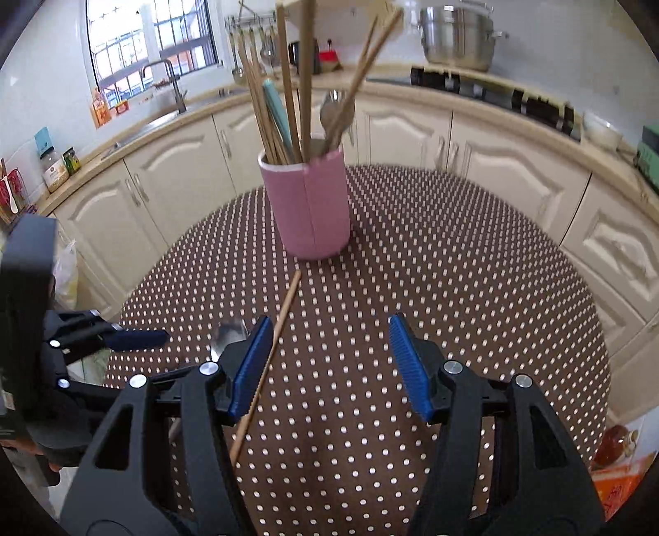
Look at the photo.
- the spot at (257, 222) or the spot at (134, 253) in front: the spot at (257, 222)
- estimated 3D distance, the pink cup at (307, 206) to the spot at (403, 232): 0.125m
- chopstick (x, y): (286, 307)
